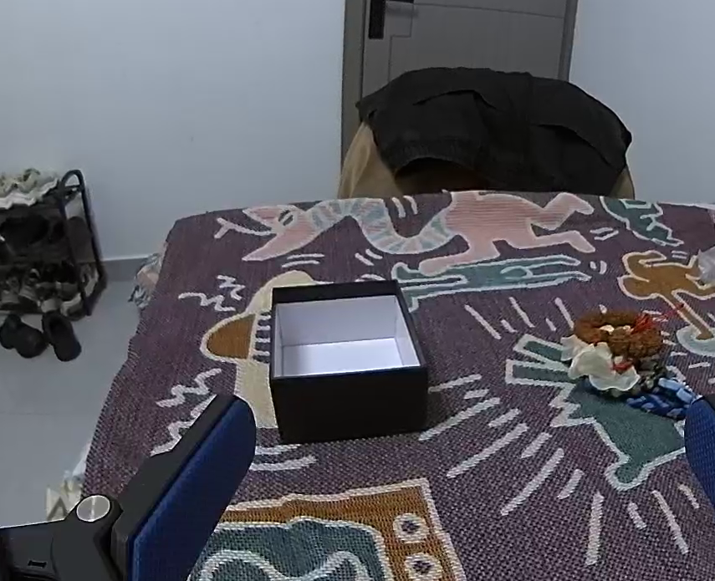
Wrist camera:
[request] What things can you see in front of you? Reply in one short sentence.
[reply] I can see a box, a pile of hair ties, a patterned cloth, dark clothing over a chair, a shoe rack and a door.
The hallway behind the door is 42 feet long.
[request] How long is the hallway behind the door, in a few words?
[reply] 42 feet long
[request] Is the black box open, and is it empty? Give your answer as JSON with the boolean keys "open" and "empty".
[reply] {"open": true, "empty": true}
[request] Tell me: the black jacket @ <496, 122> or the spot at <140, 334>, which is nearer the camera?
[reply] I'd say the spot at <140, 334>.
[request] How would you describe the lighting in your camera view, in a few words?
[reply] Fairly dim, even indoor light
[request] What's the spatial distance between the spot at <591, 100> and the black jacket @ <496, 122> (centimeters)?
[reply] I'd say 20.2 cm.
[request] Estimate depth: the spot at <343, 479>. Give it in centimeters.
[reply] 32.4 cm or so.
